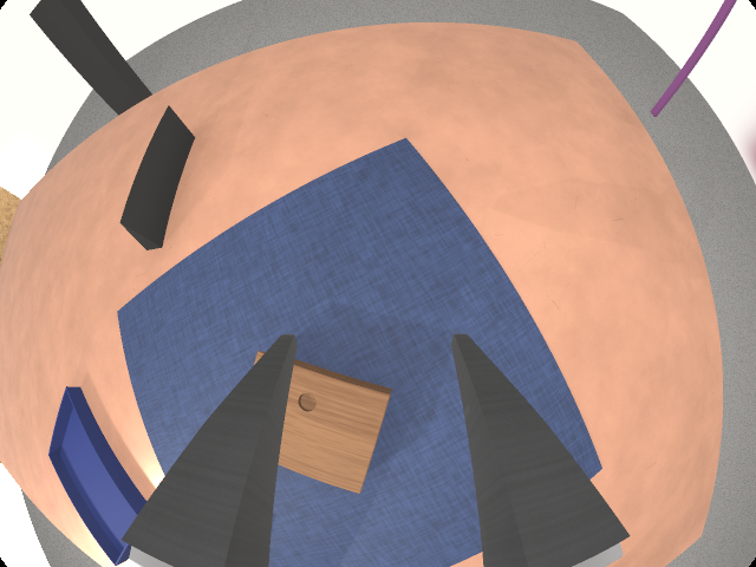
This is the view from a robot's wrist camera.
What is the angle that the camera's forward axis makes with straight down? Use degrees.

16°.

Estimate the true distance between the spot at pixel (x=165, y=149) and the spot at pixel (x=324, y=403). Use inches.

11.0 in.

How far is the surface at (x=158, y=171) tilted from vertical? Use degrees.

0°.

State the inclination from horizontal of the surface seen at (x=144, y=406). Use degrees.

2°.

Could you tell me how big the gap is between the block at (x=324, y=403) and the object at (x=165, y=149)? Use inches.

6.4 in.

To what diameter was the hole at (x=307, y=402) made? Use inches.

0.4 in.

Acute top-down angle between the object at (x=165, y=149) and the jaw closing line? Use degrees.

88°.

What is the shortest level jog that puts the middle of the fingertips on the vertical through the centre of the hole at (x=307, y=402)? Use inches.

2.1 in.

